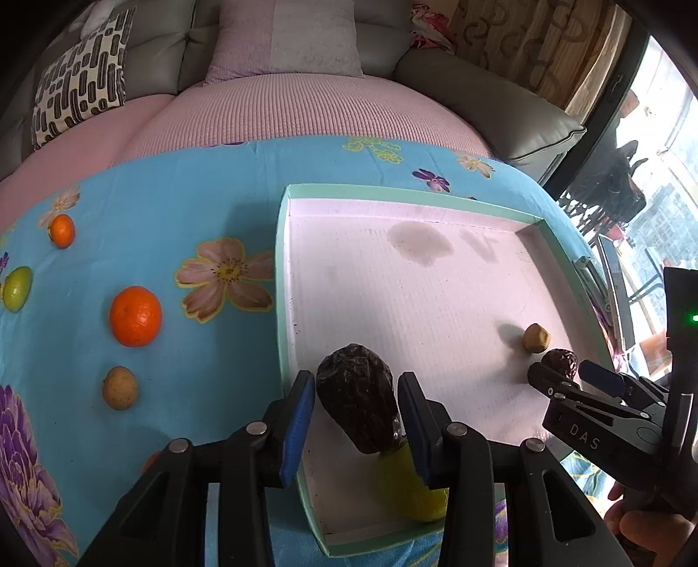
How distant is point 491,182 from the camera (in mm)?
331

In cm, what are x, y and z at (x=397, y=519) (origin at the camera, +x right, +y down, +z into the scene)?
(2.5, 11.9, 11.5)

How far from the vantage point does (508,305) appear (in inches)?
8.16

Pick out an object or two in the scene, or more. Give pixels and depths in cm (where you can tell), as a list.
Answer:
- dark wrinkled date (358, 404): 10.7 cm
- green-rimmed white tray (282, 279): 14.4 cm
- green fruit (16, 288)
- small tan fruit (120, 387)

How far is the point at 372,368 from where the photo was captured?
0.113m

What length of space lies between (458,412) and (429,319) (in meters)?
0.068

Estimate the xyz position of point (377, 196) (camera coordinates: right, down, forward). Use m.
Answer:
(0.019, -0.091, 0.207)

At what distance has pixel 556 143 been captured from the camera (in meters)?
0.397

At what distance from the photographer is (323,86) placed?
413mm

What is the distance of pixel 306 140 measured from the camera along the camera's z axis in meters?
0.284

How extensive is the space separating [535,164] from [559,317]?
48.9 centimetres

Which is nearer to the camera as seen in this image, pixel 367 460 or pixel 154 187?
pixel 367 460

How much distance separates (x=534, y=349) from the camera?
17.7cm

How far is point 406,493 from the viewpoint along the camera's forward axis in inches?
3.87

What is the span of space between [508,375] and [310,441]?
148 mm

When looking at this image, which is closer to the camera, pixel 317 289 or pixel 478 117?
pixel 317 289

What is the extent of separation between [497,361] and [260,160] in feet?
0.973

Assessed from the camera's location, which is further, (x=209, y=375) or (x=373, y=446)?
(x=209, y=375)
